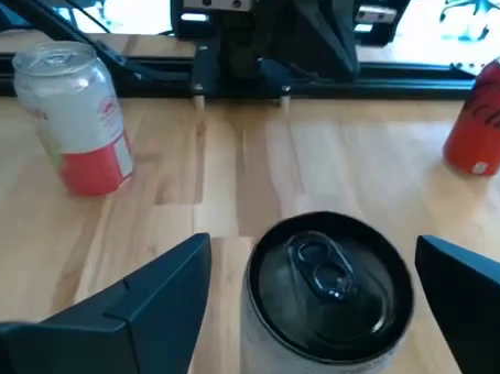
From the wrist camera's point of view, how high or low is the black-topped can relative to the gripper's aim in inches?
0.6 inches down.
